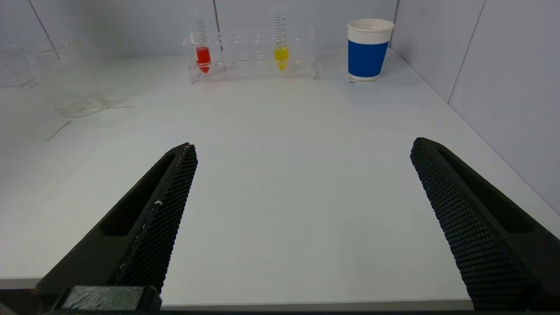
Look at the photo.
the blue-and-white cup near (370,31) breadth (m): 0.063
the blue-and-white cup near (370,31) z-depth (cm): 45.4
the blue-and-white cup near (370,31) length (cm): 11.1
